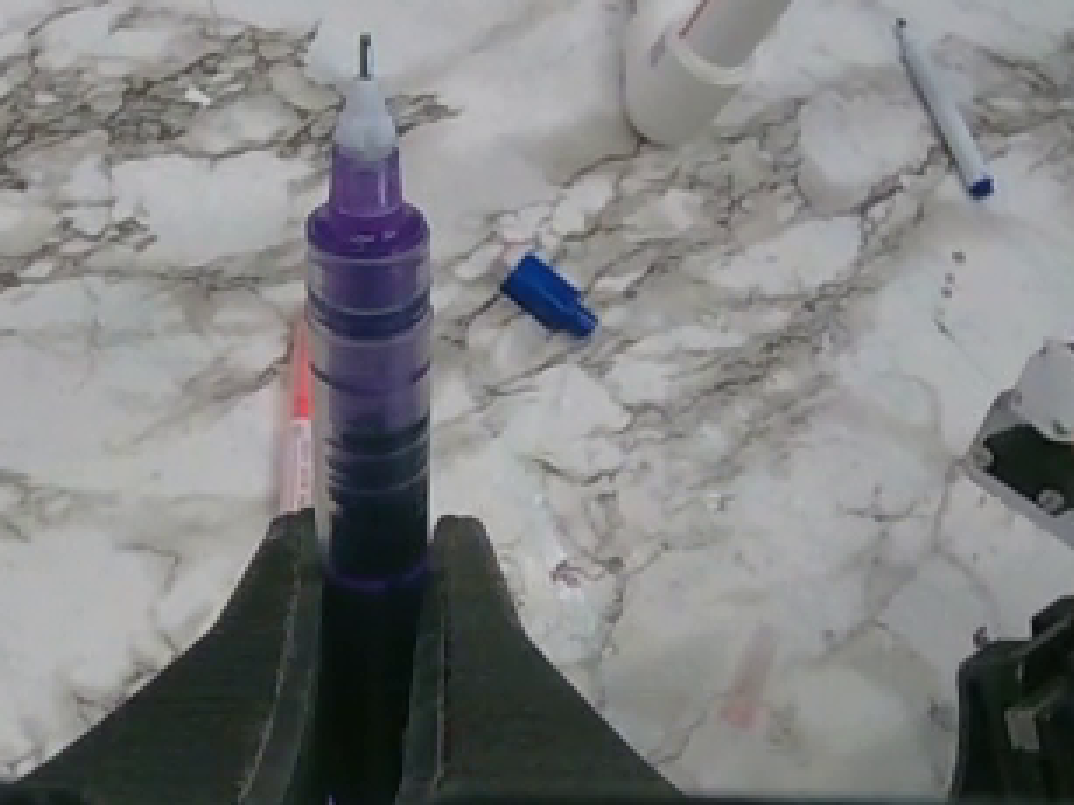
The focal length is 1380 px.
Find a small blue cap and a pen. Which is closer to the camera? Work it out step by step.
Small blue cap: pixel (537, 288), depth ≈ 45.3 cm
Pen: pixel (942, 110), depth ≈ 56.3 cm
Depths: 45.3 < 56.3
Closer: small blue cap
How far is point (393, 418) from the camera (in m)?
0.110
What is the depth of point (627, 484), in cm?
44.5
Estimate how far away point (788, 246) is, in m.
0.511
